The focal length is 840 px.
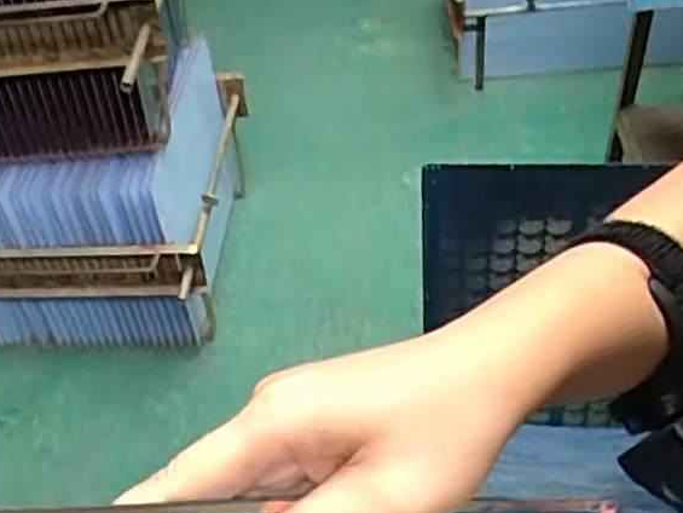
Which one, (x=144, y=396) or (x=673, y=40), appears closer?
(x=144, y=396)

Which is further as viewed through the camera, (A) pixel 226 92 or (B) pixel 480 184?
(A) pixel 226 92

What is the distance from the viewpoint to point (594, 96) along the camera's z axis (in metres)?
1.57

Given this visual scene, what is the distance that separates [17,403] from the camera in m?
1.16

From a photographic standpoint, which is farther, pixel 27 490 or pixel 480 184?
pixel 27 490

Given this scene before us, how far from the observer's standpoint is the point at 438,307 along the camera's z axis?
0.76 meters

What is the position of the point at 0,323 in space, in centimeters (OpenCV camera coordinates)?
(-50.5, 10.0, 120.1)

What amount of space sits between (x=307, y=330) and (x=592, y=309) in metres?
0.91

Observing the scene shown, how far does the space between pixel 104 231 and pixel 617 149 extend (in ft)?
2.78

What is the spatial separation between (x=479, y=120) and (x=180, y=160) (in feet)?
1.79

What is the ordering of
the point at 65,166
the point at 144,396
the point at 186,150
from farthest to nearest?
the point at 186,150 → the point at 144,396 → the point at 65,166

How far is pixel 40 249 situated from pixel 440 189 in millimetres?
606

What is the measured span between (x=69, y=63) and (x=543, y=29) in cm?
100.6

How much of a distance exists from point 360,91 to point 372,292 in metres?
0.68

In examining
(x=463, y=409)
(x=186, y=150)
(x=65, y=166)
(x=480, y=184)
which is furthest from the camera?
(x=186, y=150)

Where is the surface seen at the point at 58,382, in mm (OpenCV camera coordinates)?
(-402, 180, 1163)

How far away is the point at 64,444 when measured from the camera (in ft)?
3.57

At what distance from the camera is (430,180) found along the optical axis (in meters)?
0.70

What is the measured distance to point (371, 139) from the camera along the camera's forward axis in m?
1.46

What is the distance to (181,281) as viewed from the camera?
1.09 m

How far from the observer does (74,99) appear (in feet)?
3.32

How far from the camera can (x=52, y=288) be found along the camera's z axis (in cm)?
110.8

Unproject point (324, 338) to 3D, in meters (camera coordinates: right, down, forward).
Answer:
(-0.026, 0.116, 1.196)
